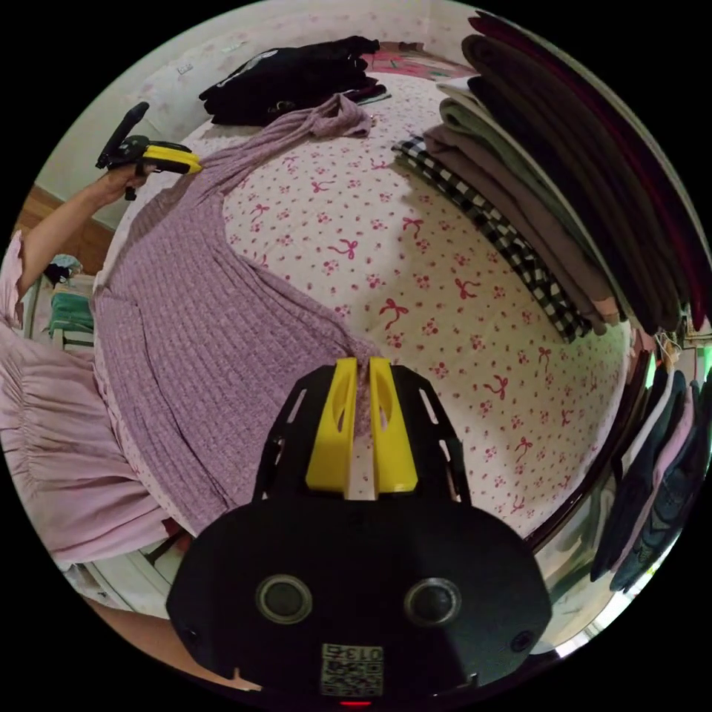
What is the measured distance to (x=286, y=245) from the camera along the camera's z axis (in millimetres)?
251

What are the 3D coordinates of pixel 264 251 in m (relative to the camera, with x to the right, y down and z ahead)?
(-0.130, -0.154, 0.252)

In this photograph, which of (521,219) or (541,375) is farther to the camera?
(541,375)

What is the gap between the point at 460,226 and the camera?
0.241 metres

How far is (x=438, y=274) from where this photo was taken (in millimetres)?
240

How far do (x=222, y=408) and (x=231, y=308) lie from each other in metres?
0.133

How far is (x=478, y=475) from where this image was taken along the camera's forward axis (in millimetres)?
229

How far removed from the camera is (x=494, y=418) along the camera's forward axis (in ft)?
0.759

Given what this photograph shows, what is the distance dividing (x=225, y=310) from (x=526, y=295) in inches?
16.75

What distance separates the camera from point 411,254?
0.243 metres

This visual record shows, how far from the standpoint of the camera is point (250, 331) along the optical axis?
241 mm

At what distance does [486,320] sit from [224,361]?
0.345 m

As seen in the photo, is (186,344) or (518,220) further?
(186,344)

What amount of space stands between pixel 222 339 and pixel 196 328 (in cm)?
5.6

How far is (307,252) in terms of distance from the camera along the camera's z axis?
249mm

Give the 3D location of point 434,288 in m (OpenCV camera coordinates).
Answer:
(0.098, -0.091, 0.240)

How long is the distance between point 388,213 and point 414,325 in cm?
16.5

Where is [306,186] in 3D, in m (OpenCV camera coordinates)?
(-0.079, -0.275, 0.253)

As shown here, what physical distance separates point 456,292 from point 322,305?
169mm

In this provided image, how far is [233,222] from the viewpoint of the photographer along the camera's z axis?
0.843 feet

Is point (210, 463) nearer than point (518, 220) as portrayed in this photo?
No
